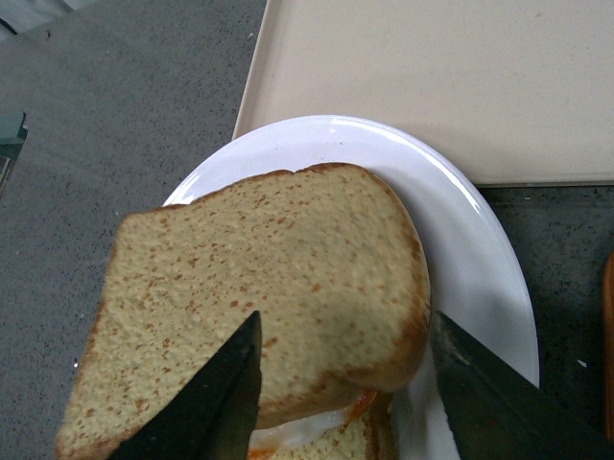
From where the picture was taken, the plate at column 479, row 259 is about 13.7 centimetres away.
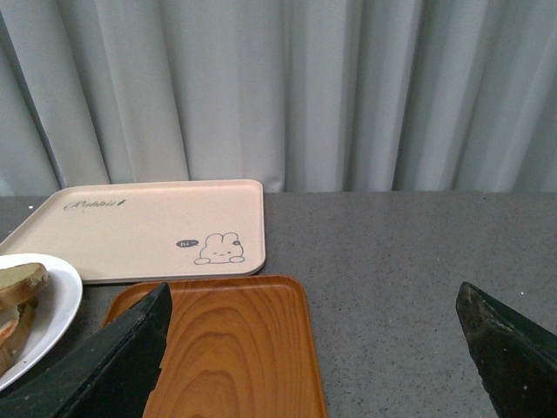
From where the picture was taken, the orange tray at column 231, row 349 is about 35.3 centimetres away.
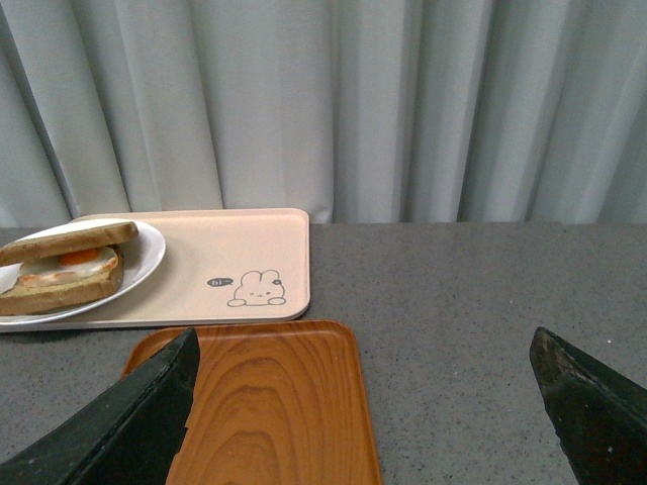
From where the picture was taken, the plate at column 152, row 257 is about 53.0 centimetres away.
